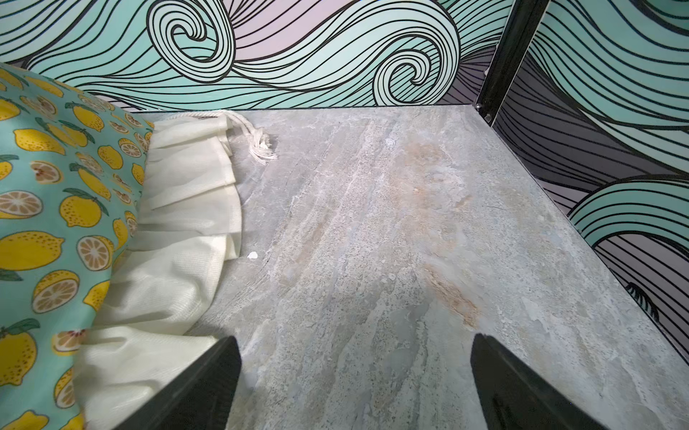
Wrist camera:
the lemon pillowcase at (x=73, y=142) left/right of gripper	Left.
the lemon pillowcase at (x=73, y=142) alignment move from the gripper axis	Left: 0.205 m and up: 0.052 m.
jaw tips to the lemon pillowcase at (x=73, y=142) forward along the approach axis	0.118 m.
